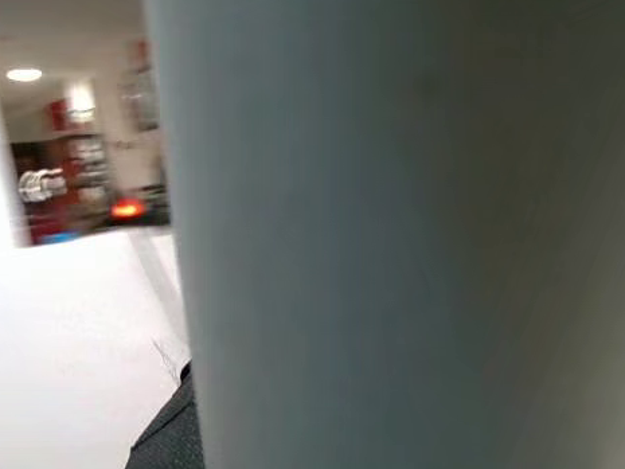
point [562, 342] depth estimate:
1.8 inches.
lens-to-point [590, 121] distance:
1.5 inches.
measured distance point [456, 437] to point [477, 79]:
1.2 inches.
point [612, 74] to point [452, 85] straight line:
0.4 inches.
measured depth of point [374, 202]:
1.6 inches.
point [590, 121] / point [374, 202] distance:
0.6 inches.
point [456, 437] camera distance:
1.9 inches.
sensor-to-point [612, 74] distance:
1.5 inches.
